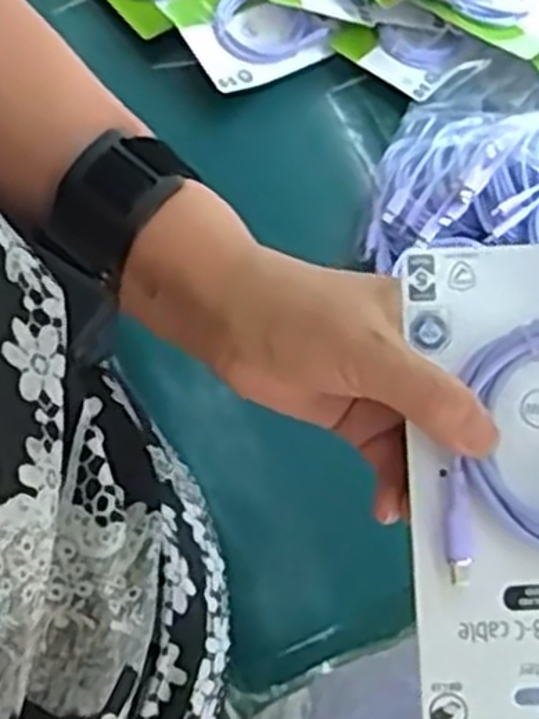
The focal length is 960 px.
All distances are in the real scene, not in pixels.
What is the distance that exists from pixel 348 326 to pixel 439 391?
0.130 feet

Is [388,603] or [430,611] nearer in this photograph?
[430,611]

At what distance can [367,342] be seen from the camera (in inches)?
13.35

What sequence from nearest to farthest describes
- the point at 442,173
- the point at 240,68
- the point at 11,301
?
the point at 11,301 < the point at 442,173 < the point at 240,68

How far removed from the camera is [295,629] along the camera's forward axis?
2.116ft

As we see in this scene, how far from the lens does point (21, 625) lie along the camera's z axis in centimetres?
26.4

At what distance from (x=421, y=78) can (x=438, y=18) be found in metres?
0.06

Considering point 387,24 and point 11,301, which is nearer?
point 11,301

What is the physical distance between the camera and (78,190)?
36.5 cm

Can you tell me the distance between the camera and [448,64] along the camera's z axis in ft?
2.74

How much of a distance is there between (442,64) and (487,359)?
55.0 cm

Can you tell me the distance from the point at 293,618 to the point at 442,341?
34.8cm

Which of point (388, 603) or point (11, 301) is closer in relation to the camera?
point (11, 301)

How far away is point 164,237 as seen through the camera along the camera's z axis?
0.36 m

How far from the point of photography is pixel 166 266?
36.4 centimetres

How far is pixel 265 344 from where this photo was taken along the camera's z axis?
353mm

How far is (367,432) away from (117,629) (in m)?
0.14

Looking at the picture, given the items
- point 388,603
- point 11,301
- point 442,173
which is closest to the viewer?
point 11,301

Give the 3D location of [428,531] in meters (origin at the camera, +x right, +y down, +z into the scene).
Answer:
(0.059, 0.064, 0.353)

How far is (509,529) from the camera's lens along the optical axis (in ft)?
1.13

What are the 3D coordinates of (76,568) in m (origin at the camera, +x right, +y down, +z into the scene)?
(-0.062, 0.067, 0.307)

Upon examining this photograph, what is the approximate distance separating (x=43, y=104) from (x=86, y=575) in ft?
0.62

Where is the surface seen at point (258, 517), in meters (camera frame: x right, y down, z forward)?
(-0.008, 0.114, 0.688)
